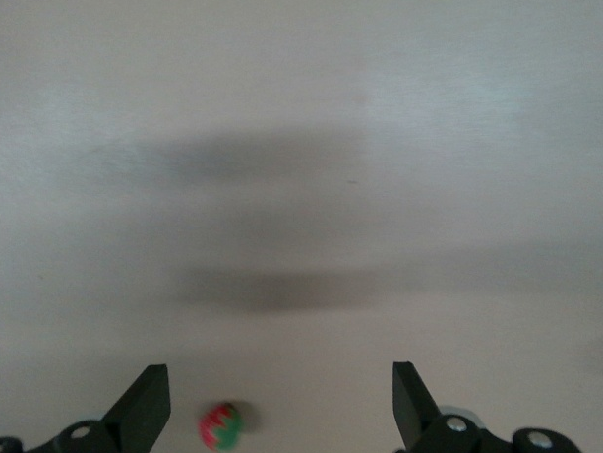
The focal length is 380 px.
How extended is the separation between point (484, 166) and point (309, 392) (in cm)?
21.0

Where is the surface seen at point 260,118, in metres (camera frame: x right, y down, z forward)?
(-0.027, -0.071, 0.252)

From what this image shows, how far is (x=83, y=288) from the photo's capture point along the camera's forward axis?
300 millimetres

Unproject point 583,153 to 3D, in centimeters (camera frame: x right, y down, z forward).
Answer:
(17.6, -4.6, 23.4)

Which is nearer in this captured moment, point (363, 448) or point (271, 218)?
point (271, 218)

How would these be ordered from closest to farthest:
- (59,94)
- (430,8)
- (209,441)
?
(430,8) → (59,94) → (209,441)

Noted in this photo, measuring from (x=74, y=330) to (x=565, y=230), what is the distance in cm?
37.4

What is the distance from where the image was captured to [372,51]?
0.235 metres

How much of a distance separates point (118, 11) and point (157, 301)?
8.00 inches

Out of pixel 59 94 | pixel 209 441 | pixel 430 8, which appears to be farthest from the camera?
pixel 209 441

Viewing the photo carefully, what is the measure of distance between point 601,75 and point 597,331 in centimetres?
16.9

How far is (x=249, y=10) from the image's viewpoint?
0.779 ft

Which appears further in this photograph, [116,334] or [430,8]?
[116,334]

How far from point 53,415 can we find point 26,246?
15.6 cm

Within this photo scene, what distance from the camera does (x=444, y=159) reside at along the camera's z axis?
245 mm

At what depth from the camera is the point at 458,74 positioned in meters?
0.232

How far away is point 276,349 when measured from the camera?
0.960 feet

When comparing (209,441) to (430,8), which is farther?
(209,441)

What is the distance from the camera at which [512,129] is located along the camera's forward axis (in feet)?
0.772

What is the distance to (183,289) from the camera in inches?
11.40

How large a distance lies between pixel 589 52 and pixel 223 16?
0.725 feet

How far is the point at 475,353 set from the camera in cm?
27.4

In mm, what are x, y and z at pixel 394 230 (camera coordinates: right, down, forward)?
(64, 3, 259)
